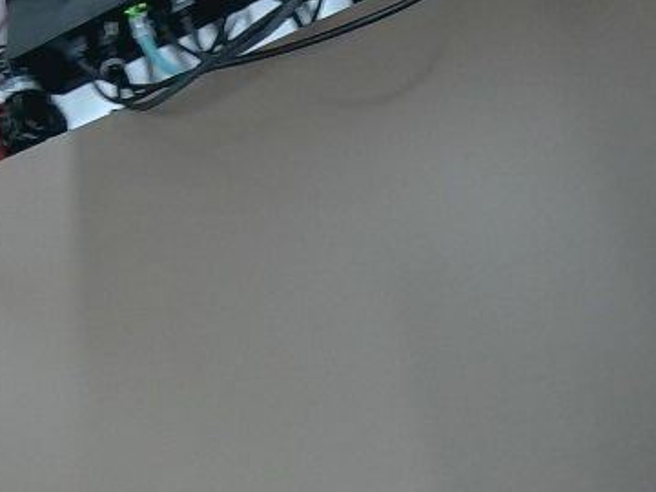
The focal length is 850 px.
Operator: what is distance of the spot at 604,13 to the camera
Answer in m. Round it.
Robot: It's roughly 0.45 m from the lens.
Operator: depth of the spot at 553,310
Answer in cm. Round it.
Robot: About 39 cm.
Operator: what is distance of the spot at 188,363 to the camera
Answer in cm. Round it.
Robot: Looks like 45 cm.
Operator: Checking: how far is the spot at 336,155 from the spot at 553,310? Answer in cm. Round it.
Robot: Best guess: 15 cm.
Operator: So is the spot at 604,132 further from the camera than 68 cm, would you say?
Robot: No.
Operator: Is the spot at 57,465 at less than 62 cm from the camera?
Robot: Yes.
